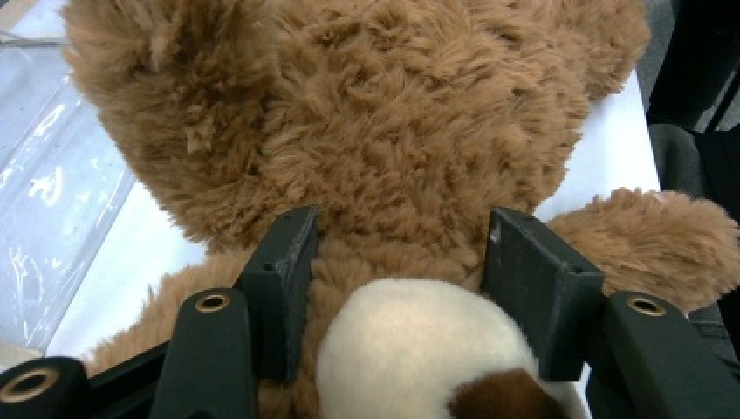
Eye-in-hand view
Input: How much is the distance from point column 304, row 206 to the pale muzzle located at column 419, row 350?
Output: 4.8 cm
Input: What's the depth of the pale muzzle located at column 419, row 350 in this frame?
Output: 7.1 cm
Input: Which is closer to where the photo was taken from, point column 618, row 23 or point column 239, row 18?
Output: point column 239, row 18
